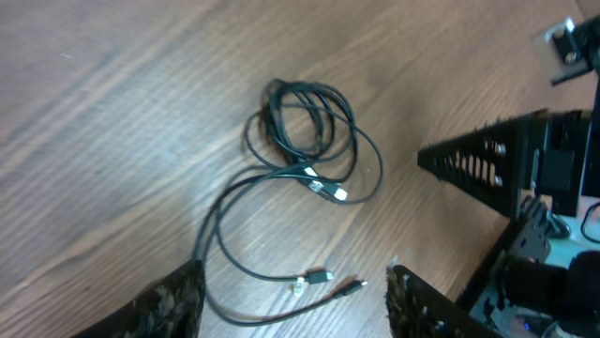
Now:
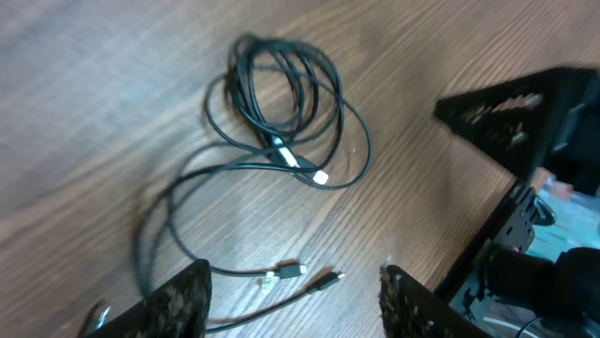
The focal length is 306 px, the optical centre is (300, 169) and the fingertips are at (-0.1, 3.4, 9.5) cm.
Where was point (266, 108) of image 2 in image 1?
[293, 137]
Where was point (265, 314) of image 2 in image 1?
[295, 315]
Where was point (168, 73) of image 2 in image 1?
[215, 113]
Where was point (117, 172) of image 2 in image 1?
[177, 190]
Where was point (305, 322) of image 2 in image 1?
[333, 326]
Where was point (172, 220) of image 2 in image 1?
[219, 228]
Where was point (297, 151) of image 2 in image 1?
[320, 170]
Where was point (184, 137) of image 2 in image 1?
[227, 162]
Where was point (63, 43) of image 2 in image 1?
[139, 94]
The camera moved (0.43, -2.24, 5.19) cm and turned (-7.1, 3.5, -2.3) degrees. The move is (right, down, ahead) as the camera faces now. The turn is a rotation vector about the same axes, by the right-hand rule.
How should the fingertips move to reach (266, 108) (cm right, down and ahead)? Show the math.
In image 1: (293, 137)
Lens distortion: small
With the camera's turn undone = (293, 137) rotated by (7.1, -3.5, 2.3) degrees = (276, 97)
Parallax in y = 97 - 108 = -11 px
Pixels from centre = 97 - 169 = -72 px
Depth = (focal length * move down - pixels from centre * move ahead) / parallax = (306 * (-2.24) - (-72) * 5.19) / (-11) = (-685.44 - (-373.68)) / (-11) = -311.76 / (-11) = 28.3 cm
Right of the camera = (x - centre x) * depth / focal length = (266 - 300) * 28.3 / 306 = -3.1 cm
Down from the camera = (y - centre y) * depth / focal length = (108 - 169) * 28.3 / 306 = -5.6 cm
From the fingertips = (right, down, depth) - fingertips = (-3.1, -5.6, 28.3) - (-0.1, 3.4, 9.5) = (-3.0, -9.0, 18.8) cm
Is that point where the fingertips would close? no
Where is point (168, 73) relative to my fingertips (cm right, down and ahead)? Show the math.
In image 1: (215, 113)
Lens distortion: small
With the camera's turn undone = (215, 113) rotated by (7.1, -3.5, 2.3) degrees = (195, 67)
Parallax in x = 195 - 168 = 27 px
Pixels from centre = 195 - 300 = -105 px
Depth = (focal length * move right - pixels from centre * move ahead) / parallax = (306 * 0.43 - (-105) * 5.19) / 27 = (131.58 - (-544.95)) / 27 = 676.53 / 27 = 25.1 cm
Right of the camera ~ -11.0 cm
Down from the camera ~ -7.9 cm
From the fingertips = (right, down, depth) - fingertips = (-11.0, -7.9, 25.1) - (-0.1, 3.4, 9.5) = (-10.9, -11.3, 15.6) cm
Is that point where the fingertips would close? no
